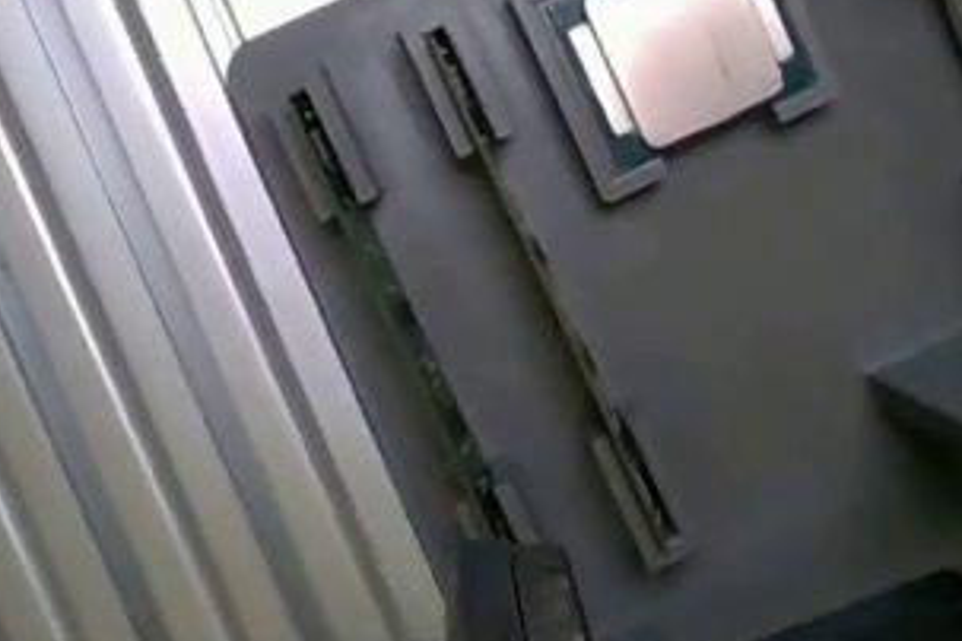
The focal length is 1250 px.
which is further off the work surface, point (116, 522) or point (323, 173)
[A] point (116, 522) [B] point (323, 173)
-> [B] point (323, 173)
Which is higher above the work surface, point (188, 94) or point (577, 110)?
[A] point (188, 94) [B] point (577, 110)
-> [B] point (577, 110)
